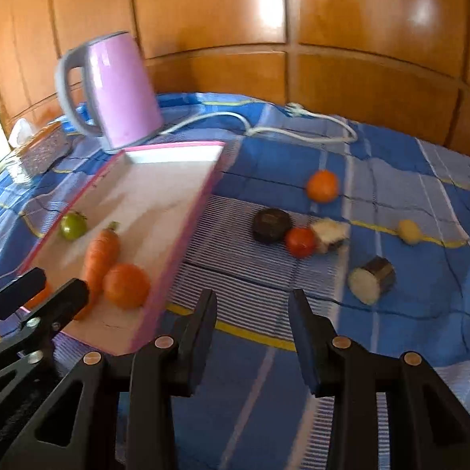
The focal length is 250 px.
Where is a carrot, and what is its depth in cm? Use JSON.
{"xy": [103, 251], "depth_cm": 20.4}
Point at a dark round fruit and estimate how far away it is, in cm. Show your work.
Position in the image: (271, 224)
Opposite edges: (252, 226), (292, 226)
Span in the image = 292 - 252 = 40 px
Real span ≈ 3.8 cm
Distance from the camera = focal length * real span / span in the image = 250 * 3.8 / 40 = 23.8 cm
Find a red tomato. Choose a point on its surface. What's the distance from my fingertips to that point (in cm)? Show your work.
Where the fingertips would meet: at (254, 297), depth ≈ 12.9 cm
Red tomato: at (300, 240), depth ≈ 21.5 cm
Ahead = object depth - fingertip depth = 21.5 - 12.9 = 8.6 cm
Right of the fingertips ≈ 4.2 cm
Down from the fingertips ≈ -2.7 cm
Straight-line distance = sqrt(ahead^2 + right^2 + down^2) = sqrt(8.6^2 + 4.2^2 + (-2.7)^2) = 9.9 cm
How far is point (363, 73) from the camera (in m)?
0.385
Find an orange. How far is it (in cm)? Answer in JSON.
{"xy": [322, 188], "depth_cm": 26.6}
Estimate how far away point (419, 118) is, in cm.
40.2
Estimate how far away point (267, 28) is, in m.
0.373
